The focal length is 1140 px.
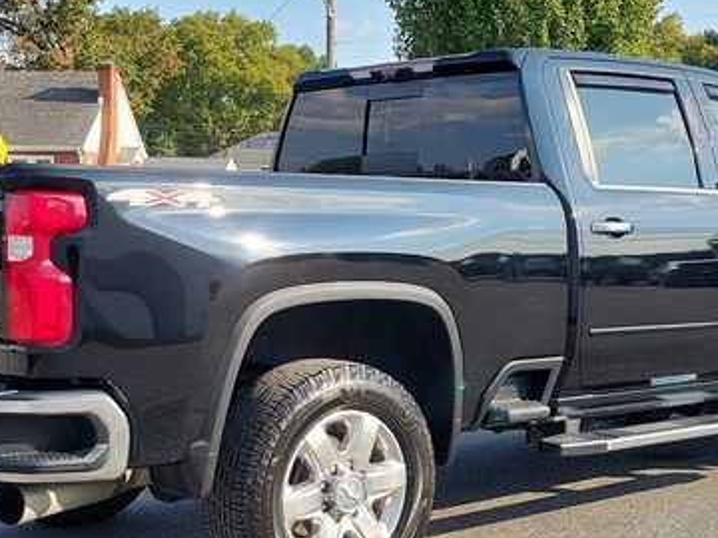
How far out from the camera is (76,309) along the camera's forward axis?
3.29m

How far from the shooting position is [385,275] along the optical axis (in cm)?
390

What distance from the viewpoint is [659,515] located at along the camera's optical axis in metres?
5.15

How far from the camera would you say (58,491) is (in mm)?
3488

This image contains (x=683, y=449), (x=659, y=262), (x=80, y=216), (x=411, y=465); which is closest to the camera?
(x=80, y=216)

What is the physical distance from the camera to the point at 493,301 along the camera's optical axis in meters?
4.19

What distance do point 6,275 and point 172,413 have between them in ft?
2.08

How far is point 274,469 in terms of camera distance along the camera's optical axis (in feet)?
11.9

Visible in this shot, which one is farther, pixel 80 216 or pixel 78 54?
pixel 78 54

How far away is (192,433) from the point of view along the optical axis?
3.51 m

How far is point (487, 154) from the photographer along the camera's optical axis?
15.7ft

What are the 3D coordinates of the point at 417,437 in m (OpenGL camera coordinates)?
(0.21, -0.59, -3.96)

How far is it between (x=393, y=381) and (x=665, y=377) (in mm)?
1520

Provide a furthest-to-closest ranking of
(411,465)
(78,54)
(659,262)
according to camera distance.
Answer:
(78,54) > (659,262) > (411,465)

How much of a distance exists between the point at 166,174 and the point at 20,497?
109cm

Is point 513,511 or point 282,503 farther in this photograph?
point 513,511

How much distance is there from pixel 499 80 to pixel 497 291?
104cm

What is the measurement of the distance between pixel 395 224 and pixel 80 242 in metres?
1.14

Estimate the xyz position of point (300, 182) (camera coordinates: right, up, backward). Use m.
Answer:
(-0.19, 0.28, -3.77)

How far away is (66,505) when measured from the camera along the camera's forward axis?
11.6ft

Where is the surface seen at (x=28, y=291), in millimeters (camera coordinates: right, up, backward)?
(-947, -67, -3279)

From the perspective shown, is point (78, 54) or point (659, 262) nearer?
point (659, 262)

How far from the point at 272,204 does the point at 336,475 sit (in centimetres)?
94
